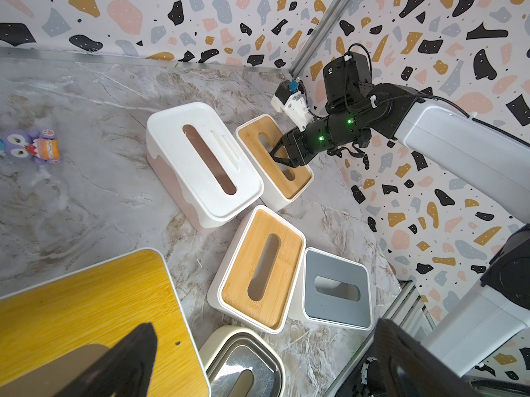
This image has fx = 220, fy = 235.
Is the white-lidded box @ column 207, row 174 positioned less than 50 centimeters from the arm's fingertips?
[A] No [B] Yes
B
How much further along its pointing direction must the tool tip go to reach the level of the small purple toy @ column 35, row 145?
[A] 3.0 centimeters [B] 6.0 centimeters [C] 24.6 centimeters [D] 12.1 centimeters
C
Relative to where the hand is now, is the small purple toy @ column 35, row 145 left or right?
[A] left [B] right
A
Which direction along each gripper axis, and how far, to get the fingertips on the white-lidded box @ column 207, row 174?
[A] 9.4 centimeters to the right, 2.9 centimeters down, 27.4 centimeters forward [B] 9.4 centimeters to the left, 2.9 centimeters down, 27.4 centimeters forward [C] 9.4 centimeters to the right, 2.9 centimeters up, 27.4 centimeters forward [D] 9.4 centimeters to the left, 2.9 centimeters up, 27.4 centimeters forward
B
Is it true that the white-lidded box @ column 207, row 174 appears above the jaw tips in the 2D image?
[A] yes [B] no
A
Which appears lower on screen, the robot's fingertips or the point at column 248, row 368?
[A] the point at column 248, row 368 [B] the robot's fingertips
A
